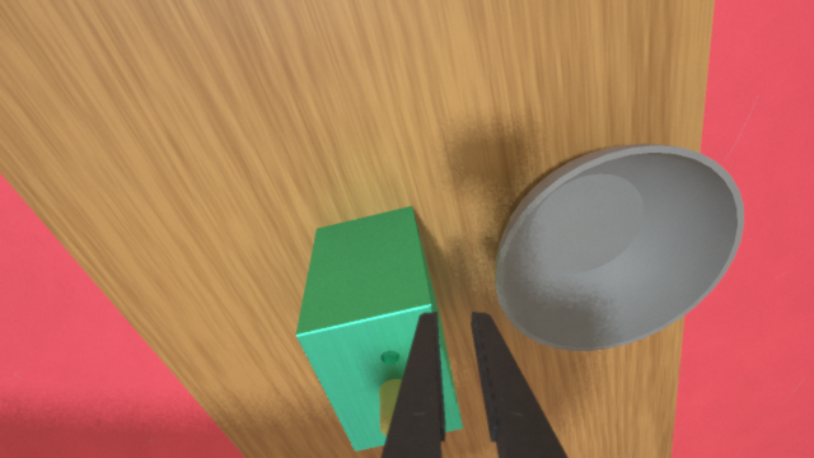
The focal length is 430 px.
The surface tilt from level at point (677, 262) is 55 degrees.
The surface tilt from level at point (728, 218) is 76 degrees.
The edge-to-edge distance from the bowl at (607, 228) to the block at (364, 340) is 0.030 m.
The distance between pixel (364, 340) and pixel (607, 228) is 0.151 m.
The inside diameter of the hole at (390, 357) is 0.008 m.
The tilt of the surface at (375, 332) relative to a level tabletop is 0 degrees.
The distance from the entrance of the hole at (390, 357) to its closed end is 0.003 m.
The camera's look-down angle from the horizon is 59 degrees.
